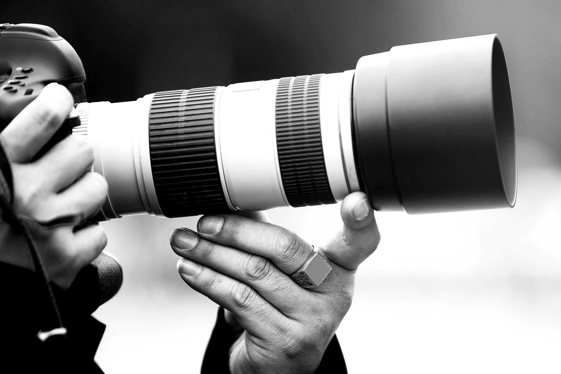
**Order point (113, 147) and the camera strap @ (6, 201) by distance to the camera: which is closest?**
camera strap @ (6, 201)

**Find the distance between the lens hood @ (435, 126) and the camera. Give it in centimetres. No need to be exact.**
59

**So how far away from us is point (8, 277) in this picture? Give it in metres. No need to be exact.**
0.55

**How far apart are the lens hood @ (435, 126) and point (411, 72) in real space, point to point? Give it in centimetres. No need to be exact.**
4

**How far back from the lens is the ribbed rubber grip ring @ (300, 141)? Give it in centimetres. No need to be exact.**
62

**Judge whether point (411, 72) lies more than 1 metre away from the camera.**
no

